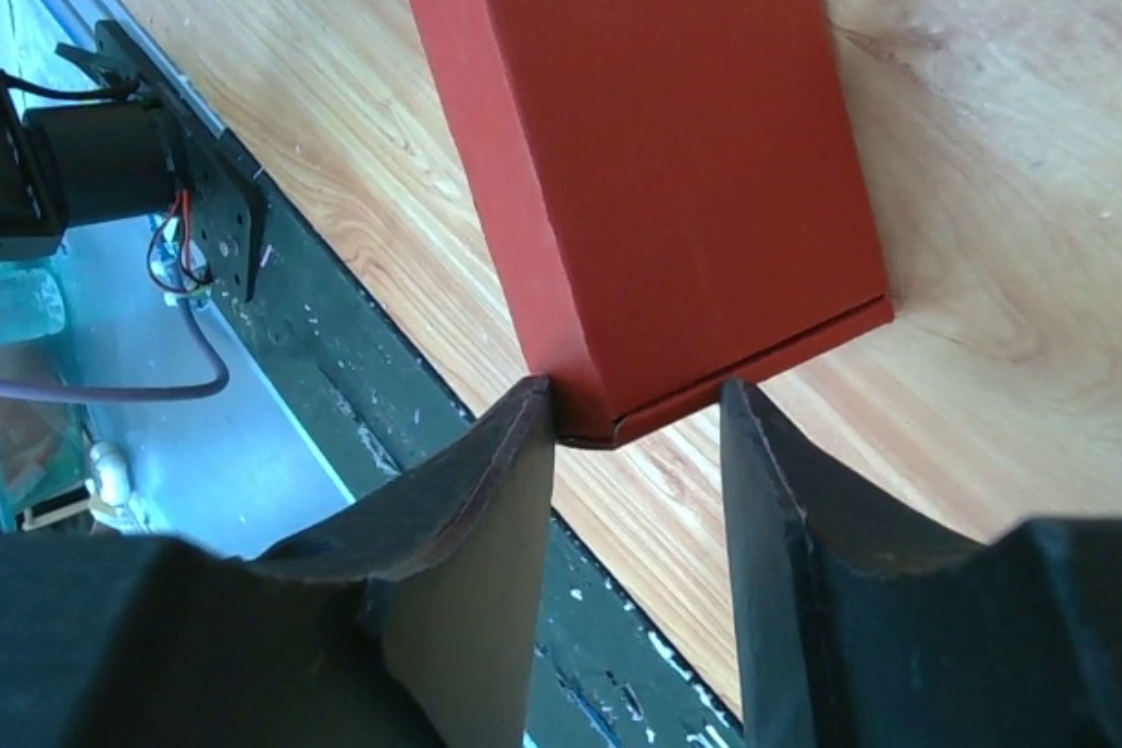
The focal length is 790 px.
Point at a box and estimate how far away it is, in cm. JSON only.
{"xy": [616, 2], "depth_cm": 14.5}
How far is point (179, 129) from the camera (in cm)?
42.1
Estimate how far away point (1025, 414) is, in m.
0.167
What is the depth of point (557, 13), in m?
0.139
